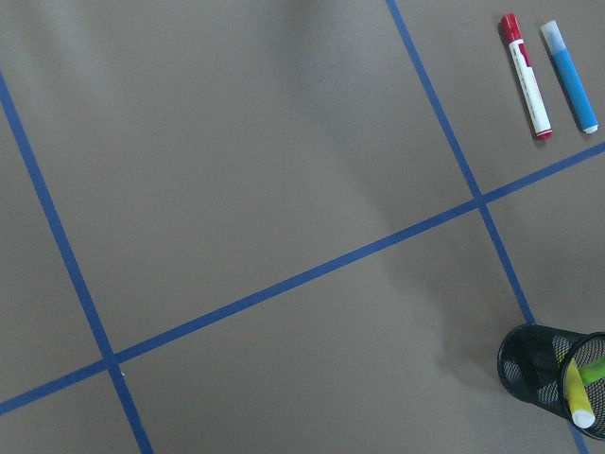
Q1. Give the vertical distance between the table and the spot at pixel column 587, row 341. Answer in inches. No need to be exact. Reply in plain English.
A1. Measured up from the table, the spot at pixel column 587, row 341 is at 3 inches.

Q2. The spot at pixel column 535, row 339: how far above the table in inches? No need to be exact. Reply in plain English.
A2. Measured up from the table, the spot at pixel column 535, row 339 is at 1 inch.

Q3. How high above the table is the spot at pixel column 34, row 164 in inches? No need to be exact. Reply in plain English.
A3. Relative to the table, the height of the spot at pixel column 34, row 164 is 0 inches.

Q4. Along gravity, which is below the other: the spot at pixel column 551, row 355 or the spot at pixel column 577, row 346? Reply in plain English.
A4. The one that's lower is the spot at pixel column 551, row 355.

